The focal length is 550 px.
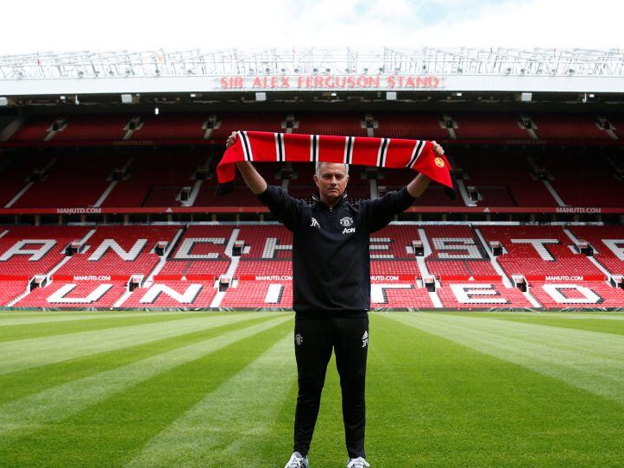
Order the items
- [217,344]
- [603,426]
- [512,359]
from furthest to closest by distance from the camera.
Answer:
1. [217,344]
2. [512,359]
3. [603,426]

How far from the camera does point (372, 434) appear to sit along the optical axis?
4.66 metres

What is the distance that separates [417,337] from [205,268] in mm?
25766

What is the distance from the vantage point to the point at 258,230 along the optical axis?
4191 centimetres

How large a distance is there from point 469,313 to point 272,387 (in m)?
23.5

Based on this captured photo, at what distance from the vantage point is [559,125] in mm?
42082

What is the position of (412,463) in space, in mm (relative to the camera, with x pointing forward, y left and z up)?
(3882, -716, -1620)

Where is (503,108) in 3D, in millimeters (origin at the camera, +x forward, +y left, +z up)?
(42360, -14785, 9674)

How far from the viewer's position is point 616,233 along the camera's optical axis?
39767mm

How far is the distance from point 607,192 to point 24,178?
46052 mm

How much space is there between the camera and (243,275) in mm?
36545

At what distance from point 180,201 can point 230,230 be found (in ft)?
14.8

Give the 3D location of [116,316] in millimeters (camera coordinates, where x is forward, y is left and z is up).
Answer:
(25280, 8816, -3721)

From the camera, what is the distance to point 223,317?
78.8 ft

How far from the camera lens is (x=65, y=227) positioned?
1692 inches

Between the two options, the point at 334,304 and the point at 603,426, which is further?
the point at 603,426

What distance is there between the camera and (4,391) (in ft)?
21.2

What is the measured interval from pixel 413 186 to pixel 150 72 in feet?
115

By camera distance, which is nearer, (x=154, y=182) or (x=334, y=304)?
(x=334, y=304)

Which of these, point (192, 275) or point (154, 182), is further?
point (154, 182)

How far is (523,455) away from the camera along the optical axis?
399cm

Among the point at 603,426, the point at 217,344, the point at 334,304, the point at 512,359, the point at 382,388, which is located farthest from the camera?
the point at 217,344

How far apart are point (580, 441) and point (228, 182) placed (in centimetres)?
345
